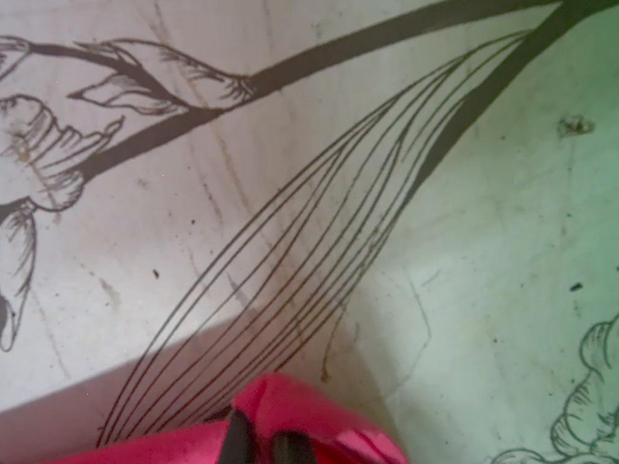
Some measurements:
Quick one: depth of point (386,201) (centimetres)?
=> I'd say 10.5 centimetres.
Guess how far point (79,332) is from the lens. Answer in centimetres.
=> I'd say 10.7 centimetres.
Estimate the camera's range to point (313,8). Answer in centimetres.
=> I'd estimate 9.0 centimetres.
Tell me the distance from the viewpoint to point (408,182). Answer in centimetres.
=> 10.4 centimetres from the camera.
